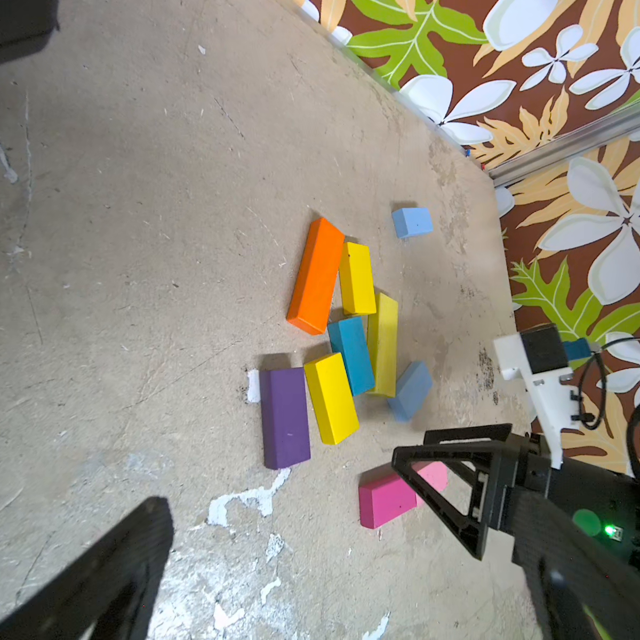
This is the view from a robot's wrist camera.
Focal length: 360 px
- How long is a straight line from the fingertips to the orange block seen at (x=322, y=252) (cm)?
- 22.3cm.
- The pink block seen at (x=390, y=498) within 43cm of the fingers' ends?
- Yep.
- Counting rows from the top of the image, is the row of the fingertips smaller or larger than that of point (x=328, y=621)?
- Smaller.
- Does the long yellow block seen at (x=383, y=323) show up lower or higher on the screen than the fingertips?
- Higher.
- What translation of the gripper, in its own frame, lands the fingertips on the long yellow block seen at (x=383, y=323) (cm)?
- Right: 3.1cm, then down: 7.2cm, then forward: 23.7cm.
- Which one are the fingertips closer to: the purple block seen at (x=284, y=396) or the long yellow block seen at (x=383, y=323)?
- The purple block.
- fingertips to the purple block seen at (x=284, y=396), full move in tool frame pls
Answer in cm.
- Left: 4.5cm, then down: 6.8cm, then forward: 13.1cm.
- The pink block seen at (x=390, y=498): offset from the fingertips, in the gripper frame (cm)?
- Right: 3.4cm, then down: 17.9cm, then forward: 14.2cm.
